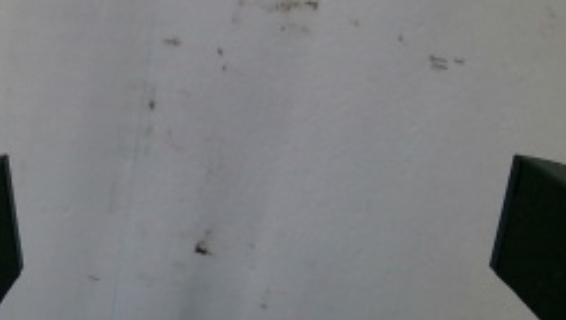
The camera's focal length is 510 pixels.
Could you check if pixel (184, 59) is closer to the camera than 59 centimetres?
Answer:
yep
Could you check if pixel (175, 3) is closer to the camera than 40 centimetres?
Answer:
yep
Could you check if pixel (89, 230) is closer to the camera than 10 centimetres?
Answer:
nope
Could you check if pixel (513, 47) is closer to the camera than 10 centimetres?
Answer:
nope
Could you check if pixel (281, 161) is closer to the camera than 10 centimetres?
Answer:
nope
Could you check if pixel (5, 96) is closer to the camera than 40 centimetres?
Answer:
yep
